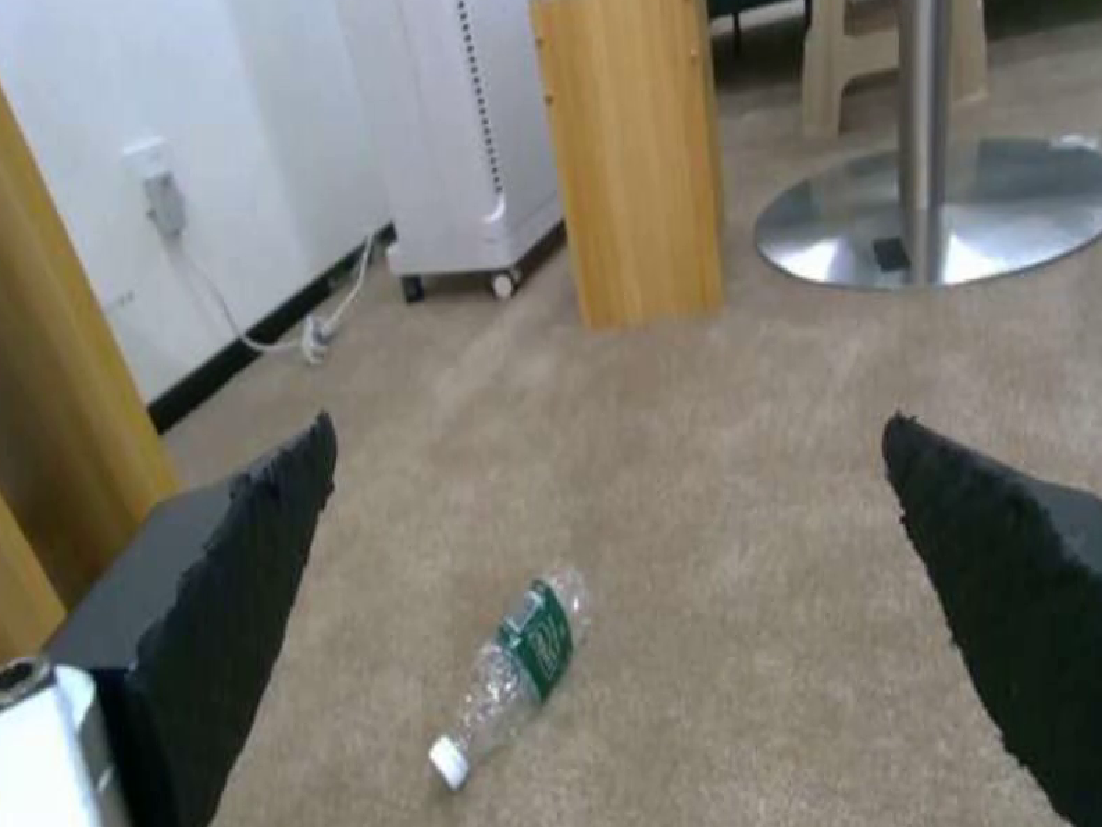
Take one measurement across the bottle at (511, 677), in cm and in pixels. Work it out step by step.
True span ≈ 6.7 cm
Opposite edges: (478, 655), (544, 700)
Apparent span = √((544 − 478)² + (700 − 655)²) = 80 px
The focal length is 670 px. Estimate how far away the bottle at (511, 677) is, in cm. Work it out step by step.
Distance = focal length × true span / apparent span = 670 × 6.7 / 80 = 56.1 cm
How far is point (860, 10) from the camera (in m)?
1.594
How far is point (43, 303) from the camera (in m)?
0.569
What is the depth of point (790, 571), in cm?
63.4
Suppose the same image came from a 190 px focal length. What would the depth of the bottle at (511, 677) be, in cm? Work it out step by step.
Distance = focal length × true span / apparent span = 190 × 6.7 / 80 = 15.9 cm
